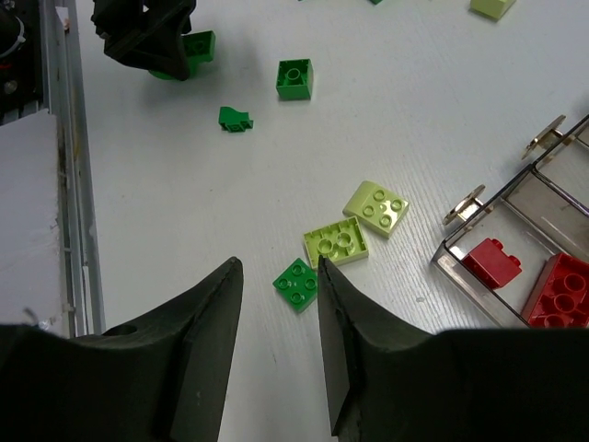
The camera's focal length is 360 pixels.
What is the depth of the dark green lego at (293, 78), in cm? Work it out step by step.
True size ≈ 3.8 cm
Endpoints: (293, 60), (295, 98)
Size in pixels = sqrt((295 - 293)^2 + (98 - 60)^2) = 38 px
Depth = focal length * true size / size in pixels = 360 * 3.8 / 38 = 36.0 cm
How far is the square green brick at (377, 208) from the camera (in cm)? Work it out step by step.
True size ≈ 4.6 cm
Endpoints: (353, 194), (399, 221)
Size in pixels = sqrt((399 - 353)^2 + (221 - 194)^2) = 53 px
Depth = focal length * true size / size in pixels = 360 * 4.6 / 53 = 31.2 cm
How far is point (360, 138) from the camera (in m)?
0.340
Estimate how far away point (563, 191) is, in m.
0.230
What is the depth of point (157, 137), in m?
0.396
